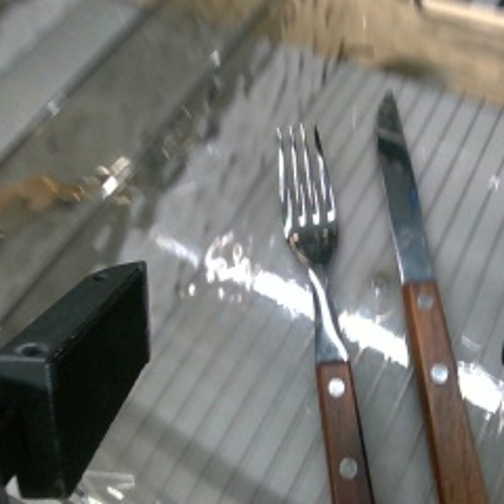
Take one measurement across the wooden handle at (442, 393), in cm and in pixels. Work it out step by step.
Actual span ≈ 1.4 cm
Edges: (422, 398), (459, 390)
Apparent span = √((459 - 422)² + (398 - 390)²) = 38 px
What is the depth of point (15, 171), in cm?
24.5
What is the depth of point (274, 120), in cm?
23.9
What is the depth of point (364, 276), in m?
0.198
